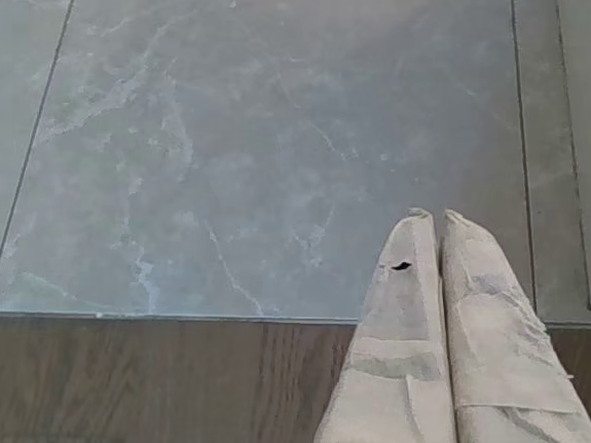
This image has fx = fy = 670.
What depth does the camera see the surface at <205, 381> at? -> 713 mm
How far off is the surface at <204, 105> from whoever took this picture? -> 888 mm
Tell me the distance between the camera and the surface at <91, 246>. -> 806 mm
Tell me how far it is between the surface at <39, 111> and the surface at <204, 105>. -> 212 mm
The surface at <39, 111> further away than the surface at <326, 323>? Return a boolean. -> True
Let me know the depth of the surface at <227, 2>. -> 970 mm
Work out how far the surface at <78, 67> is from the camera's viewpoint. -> 940 mm
